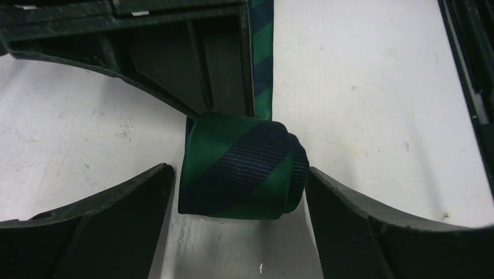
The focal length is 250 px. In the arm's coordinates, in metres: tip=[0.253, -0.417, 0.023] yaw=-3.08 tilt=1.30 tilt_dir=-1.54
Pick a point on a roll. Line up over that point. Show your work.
Roll: at (242, 168)
Spot straight below the gripper: (235, 176)
Gap right in the picture ≈ 0.000 m
Gap up in the picture ≈ -0.012 m (measured parallel to the ground, though from here the point appears above the landing spot)
Picture right, in the arm's axes = (cos(yaw), sin(yaw)) = (cos(-3.08), sin(-3.08)) = (-0.998, -0.062)
Picture up, in the arm's axes = (-sin(yaw), cos(yaw)) = (0.062, -0.998)
Move = gap right * picture right + gap up * picture up = 0.000 * (-0.998, -0.062) + (-0.012) * (0.062, -0.998) = (-0.001, 0.012) m
New position = tip + move = (0.253, -0.417) + (-0.001, 0.012) = (0.252, -0.405) m
Length of the move = sqrt((-0.001)^2 + 0.012^2) = 0.012 m
Lined up to begin with (within 0.02 m)? 0.012 < 0.02, so yes
